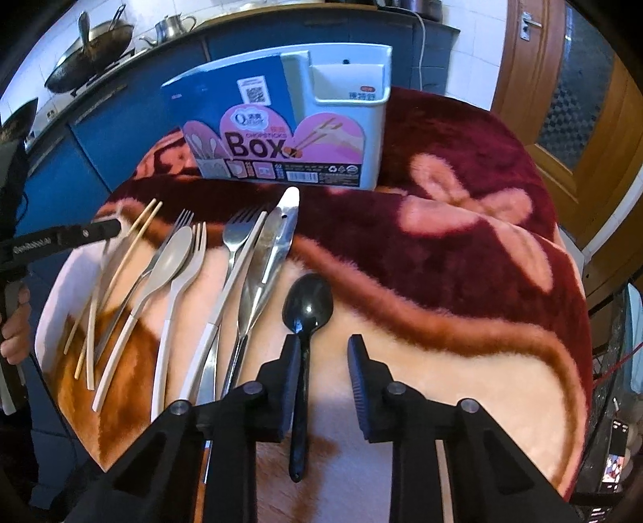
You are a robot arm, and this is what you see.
* **camera-nearest of the spot at (x=304, y=75) and the spot at (x=294, y=130):** spot at (x=304, y=75)
* **the black plastic spoon at pixel (x=307, y=306) or the beige spoon at pixel (x=173, y=257) in front:** black plastic spoon
* **est. distance the beige spoon at pixel (x=173, y=257) to the black plastic spoon at pixel (x=307, y=306) (millimetres):** 112
* **nearest pick (the spot at (x=287, y=108), the spot at (x=324, y=174)):** spot at (x=287, y=108)
* **true distance the spot at (x=304, y=75) to the spot at (x=324, y=174) (millimetres):** 85
* **depth to the spot at (x=293, y=369) (millimetres):** 94
* **nearer to lens (the spot at (x=484, y=181) / the spot at (x=469, y=231)):** spot at (x=469, y=231)
